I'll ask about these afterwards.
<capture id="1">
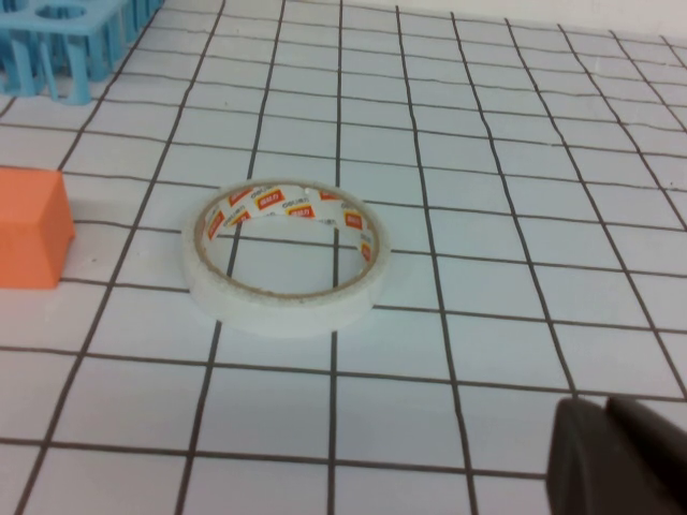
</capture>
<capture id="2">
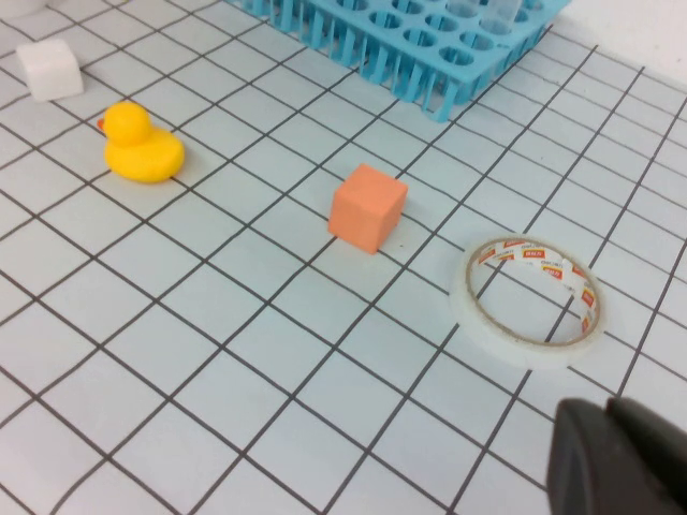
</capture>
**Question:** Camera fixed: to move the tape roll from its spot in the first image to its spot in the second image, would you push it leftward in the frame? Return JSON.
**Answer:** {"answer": "no"}

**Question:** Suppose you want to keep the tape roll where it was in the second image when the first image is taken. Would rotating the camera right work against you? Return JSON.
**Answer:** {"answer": "yes"}

